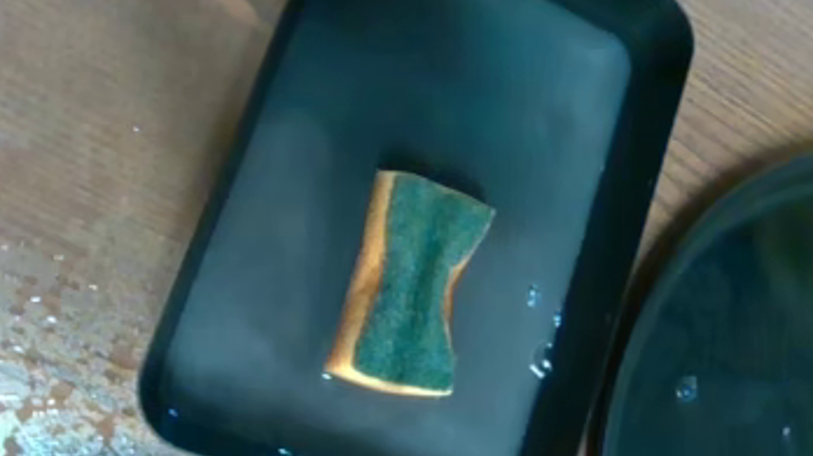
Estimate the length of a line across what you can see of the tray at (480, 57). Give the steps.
Real size ≈ 19.1 cm
Opposite edges: (238, 130), (629, 268)
Size in the image = sqrt((629 - 238)^2 + (268 - 130)^2) = 415 px
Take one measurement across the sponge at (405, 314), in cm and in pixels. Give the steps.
Real size ≈ 9.1 cm
Opposite edges: (385, 392), (439, 186)
Size in the image = sqrt((439 - 385)^2 + (392 - 186)^2) = 213 px
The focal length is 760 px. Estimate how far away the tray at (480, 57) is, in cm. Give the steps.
Distance from the camera = focal length * real size / size in the image = 760 * 19.1 / 415 = 35.0 cm
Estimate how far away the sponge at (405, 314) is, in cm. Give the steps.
Distance from the camera = focal length * real size / size in the image = 760 * 9.1 / 213 = 32.5 cm
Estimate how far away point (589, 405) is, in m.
0.346
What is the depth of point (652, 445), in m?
0.387
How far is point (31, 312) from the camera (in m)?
0.306
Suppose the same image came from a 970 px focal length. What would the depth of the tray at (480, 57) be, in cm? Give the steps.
Distance from the camera = focal length * real size / size in the image = 970 * 19.1 / 415 = 44.6 cm
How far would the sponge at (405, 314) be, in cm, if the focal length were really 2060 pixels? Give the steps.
Distance from the camera = focal length * real size / size in the image = 2060 * 9.1 / 213 = 88.0 cm
